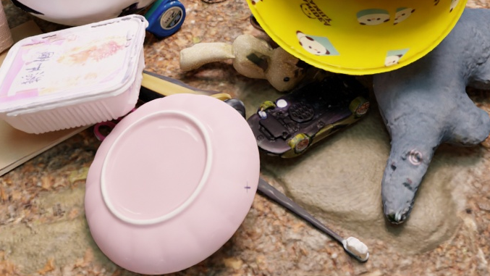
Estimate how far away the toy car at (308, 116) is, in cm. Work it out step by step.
Edges: (256, 142), (367, 90)
True size: about 13.6 cm
Size in pixels = sqrt((367 - 256)^2 + (142 - 90)^2) = 123 px
Focal length: about 660 px
Distance from the camera = focal length * true size / size in pixels = 660 * 13.6 / 123 = 73.0 cm
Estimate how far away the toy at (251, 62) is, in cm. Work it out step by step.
Edges: (182, 49), (306, 74)
True size: about 15.1 cm
Size in pixels = sqrt((306 - 182)^2 + (74 - 49)^2) = 126 px
Distance from the camera = focal length * true size / size in pixels = 660 * 15.1 / 126 = 79.1 cm
